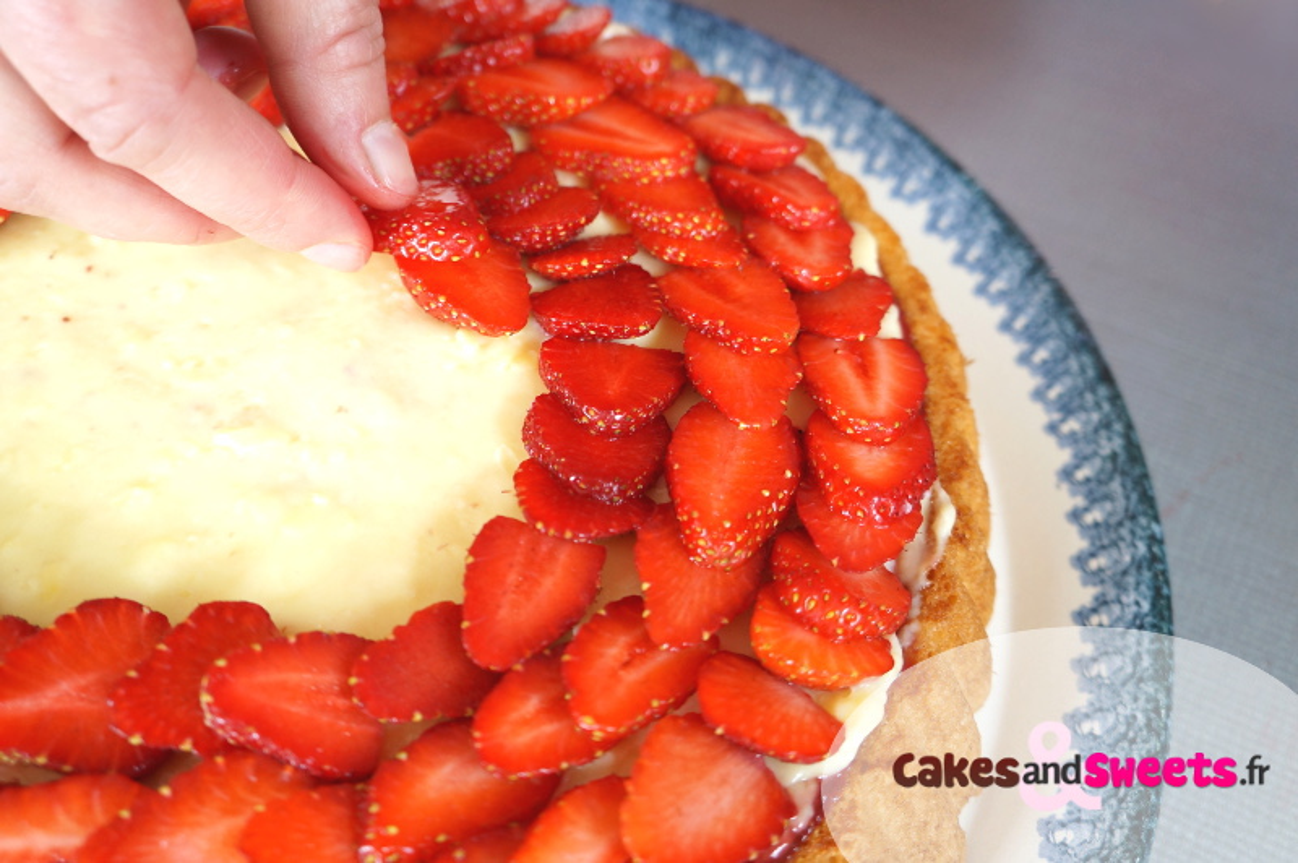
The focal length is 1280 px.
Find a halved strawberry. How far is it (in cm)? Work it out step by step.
Location: (296, 704)
Edges: (213, 667), (382, 742)
Size in pixels = sqrt((382 - 213)^2 + (742 - 667)^2) = 185 px
True size ≈ 3.0 cm
Distance = focal length * true size / size in pixels = 1280 * 3.0 / 185 = 20.8 cm
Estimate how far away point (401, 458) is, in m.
0.242
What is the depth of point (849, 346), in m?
0.263
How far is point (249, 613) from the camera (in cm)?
21.8
